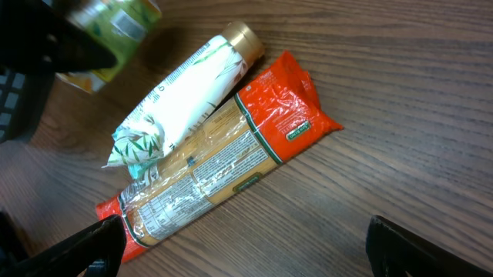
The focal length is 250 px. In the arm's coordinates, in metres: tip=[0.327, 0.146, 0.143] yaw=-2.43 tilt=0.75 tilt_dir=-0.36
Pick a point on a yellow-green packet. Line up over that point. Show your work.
Yellow-green packet: at (117, 21)
Going straight down, the gripper lands at: (312, 207)
Gap right in the image ≈ -0.181 m
Gap up in the image ≈ 0.191 m
Image right, in the arm's axes = (cos(yaw), sin(yaw)) = (cos(-2.43), sin(-2.43)) = (-0.757, -0.653)
Image up, in the arm's axes = (-sin(yaw), cos(yaw)) = (0.653, -0.757)
Move = gap right * image right + gap up * image up = -0.181 * (-0.757, -0.653) + 0.191 * (0.653, -0.757) = (0.262, -0.026) m
Target = tip + move = (0.327, 0.146) + (0.262, -0.026) = (0.589, 0.120) m
Length of the move = sqrt(0.262^2 + (-0.026)^2) = 0.263 m
Lined up to begin with (within 0.02 m)? 0.263 >= 0.02, so no
